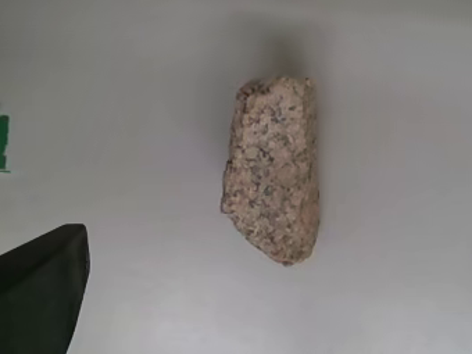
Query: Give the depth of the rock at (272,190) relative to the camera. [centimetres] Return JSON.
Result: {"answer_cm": 17.5}
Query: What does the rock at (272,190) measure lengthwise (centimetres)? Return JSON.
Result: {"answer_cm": 5.8}
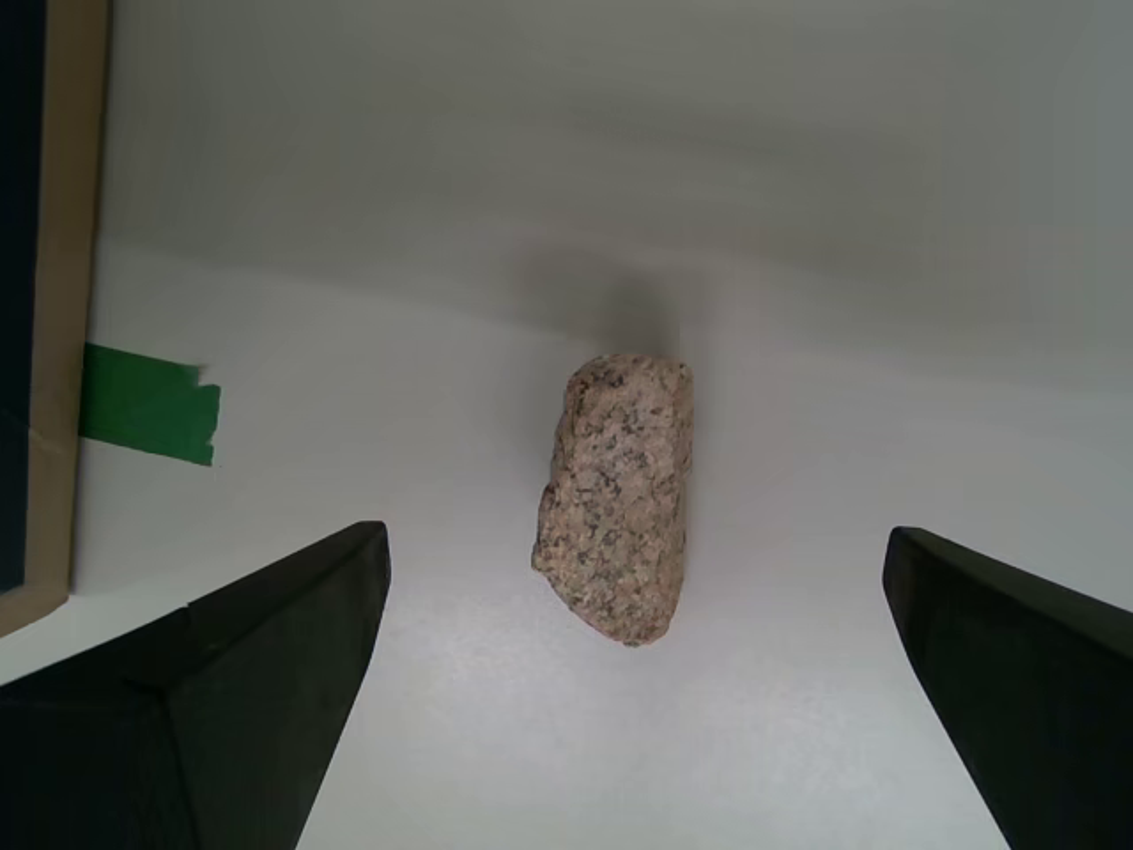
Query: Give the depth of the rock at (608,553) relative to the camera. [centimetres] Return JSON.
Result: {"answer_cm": 14.2}
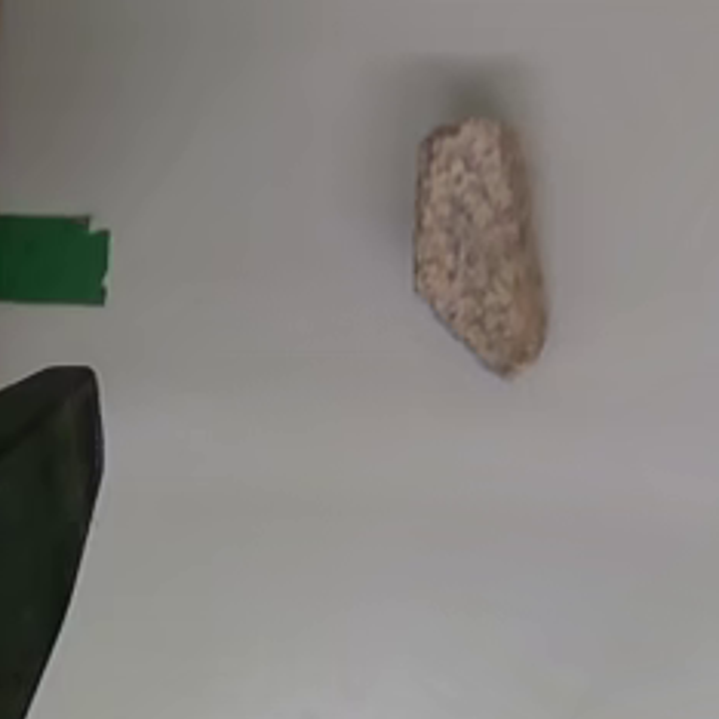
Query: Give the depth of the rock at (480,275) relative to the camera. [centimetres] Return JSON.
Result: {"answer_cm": 30.4}
